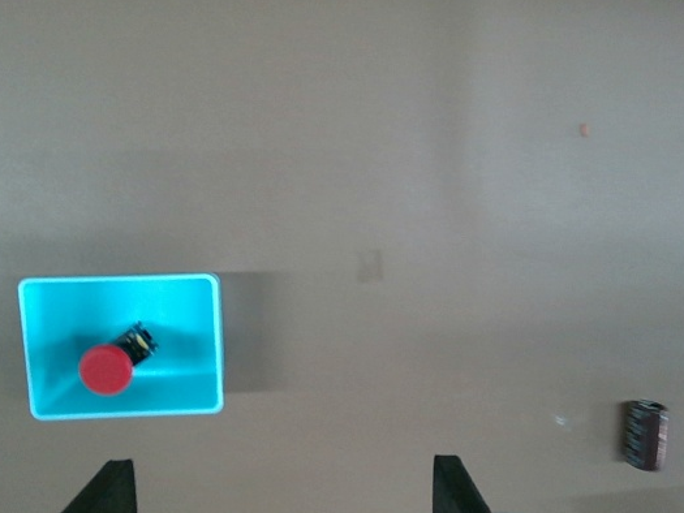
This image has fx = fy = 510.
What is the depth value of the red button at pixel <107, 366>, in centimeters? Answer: Roughly 35.9 cm.
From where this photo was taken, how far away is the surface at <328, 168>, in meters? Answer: It's 0.443 m away.
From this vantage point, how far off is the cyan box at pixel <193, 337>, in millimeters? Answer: Maybe 443 mm.
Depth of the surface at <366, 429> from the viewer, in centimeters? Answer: It's about 47.0 cm away.
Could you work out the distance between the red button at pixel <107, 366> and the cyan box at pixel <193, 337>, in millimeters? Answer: ~93 mm
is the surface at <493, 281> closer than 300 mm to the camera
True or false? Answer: False
